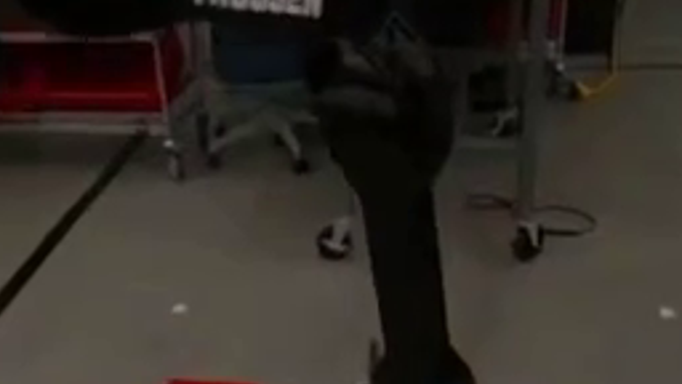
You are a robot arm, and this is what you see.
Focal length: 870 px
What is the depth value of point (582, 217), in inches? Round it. Maybe 121in.
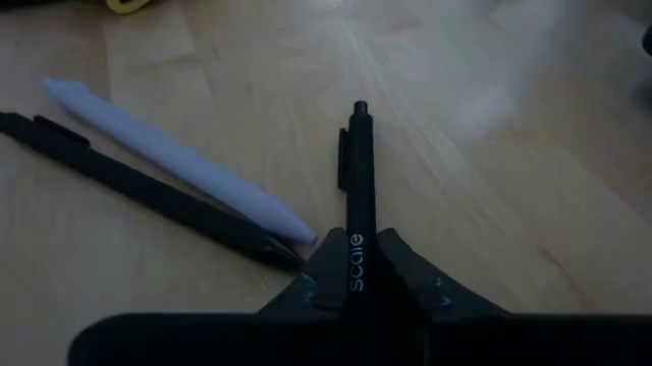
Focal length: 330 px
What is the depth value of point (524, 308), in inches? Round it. Maybe 3in.
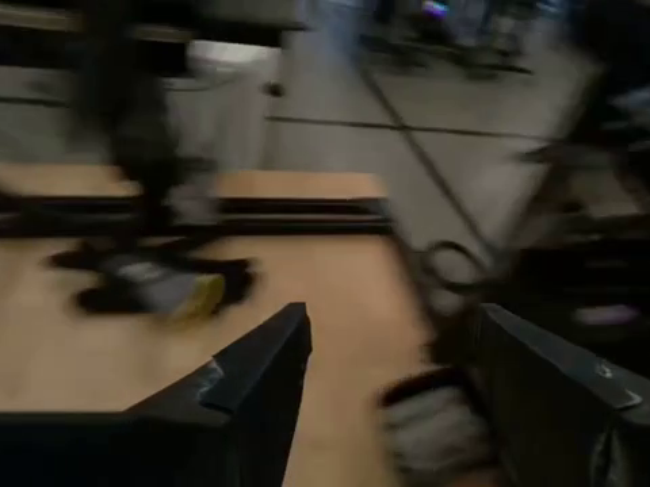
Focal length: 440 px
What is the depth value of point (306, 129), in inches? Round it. Maybe 107in.
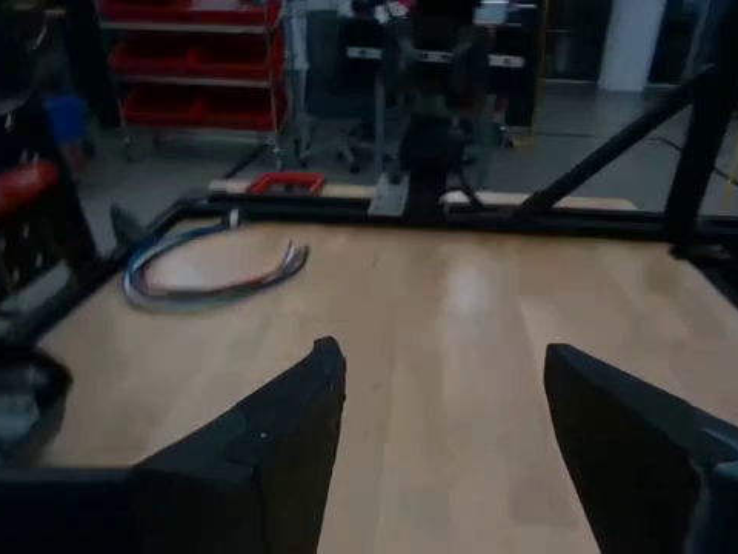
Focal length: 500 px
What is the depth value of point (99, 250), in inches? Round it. Maybe 24in.
